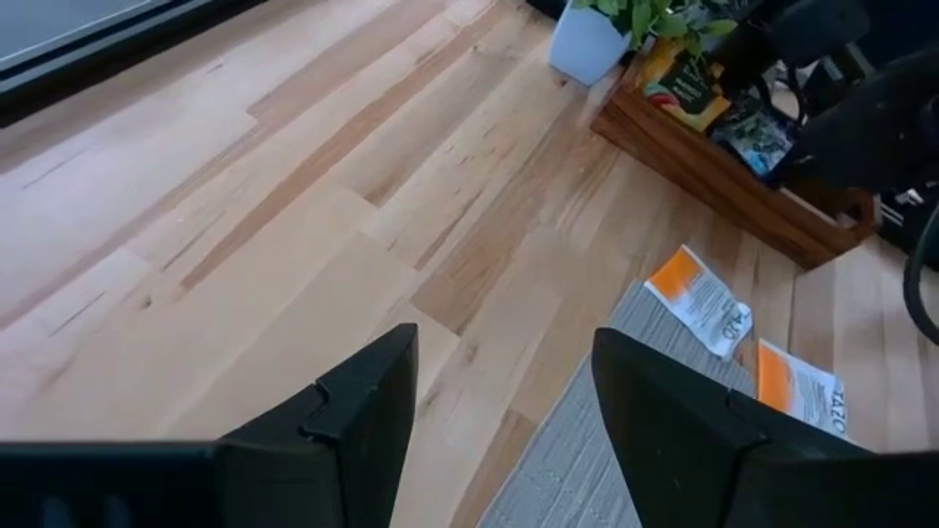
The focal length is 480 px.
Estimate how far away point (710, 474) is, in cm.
6.5
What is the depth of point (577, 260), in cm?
34.6
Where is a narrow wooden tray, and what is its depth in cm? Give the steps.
Location: (790, 217)
Endpoints: (609, 98), (858, 243)
Apparent size = sqrt((858 - 609)**2 + (243 - 98)**2) = 288 px
Real size ~ 24.5 cm
Distance = focal length * real size / apparent size = 480 * 24.5 / 288 = 40.8 cm
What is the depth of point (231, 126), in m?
0.31
